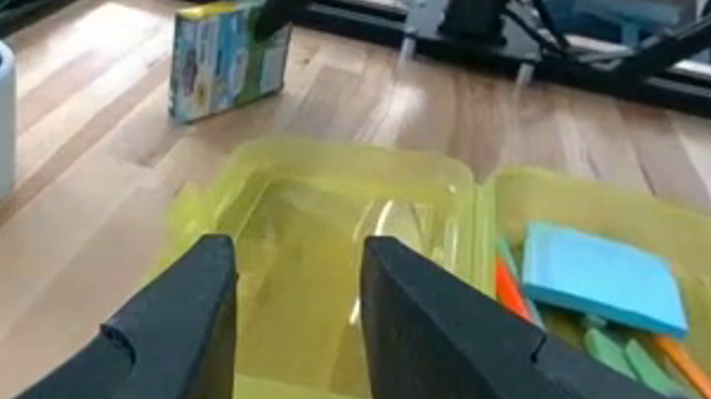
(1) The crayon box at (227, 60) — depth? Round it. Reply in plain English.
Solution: The camera is separated from the crayon box at (227, 60) by 50 centimeters.
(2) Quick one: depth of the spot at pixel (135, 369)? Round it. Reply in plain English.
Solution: The picture puts the spot at pixel (135, 369) at a depth of 7 centimeters.
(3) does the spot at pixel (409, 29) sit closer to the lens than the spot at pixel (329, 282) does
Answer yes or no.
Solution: no
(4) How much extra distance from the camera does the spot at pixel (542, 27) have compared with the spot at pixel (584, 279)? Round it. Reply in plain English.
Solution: The camera's distance to the spot at pixel (542, 27) is greater than its distance to the spot at pixel (584, 279) by 33 centimeters.
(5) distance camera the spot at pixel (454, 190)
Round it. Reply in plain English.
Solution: The range from the camera to the spot at pixel (454, 190) is 47 centimeters.
